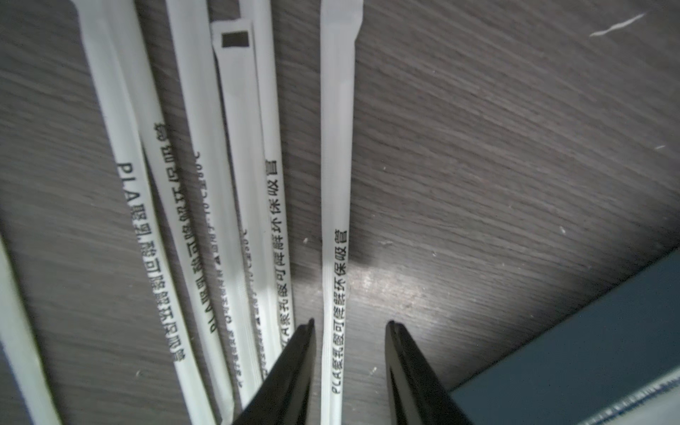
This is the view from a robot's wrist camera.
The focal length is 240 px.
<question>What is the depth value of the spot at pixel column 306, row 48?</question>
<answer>8.9 cm.</answer>
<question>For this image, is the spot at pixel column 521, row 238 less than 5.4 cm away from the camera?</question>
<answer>No.</answer>
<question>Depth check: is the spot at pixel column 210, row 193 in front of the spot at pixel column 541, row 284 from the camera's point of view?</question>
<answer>Yes.</answer>
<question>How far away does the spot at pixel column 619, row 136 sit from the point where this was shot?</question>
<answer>11.0 cm.</answer>
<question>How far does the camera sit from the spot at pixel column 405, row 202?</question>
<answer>10.9 cm.</answer>
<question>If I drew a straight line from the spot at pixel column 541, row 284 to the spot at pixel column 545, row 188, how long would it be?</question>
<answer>5.1 cm.</answer>
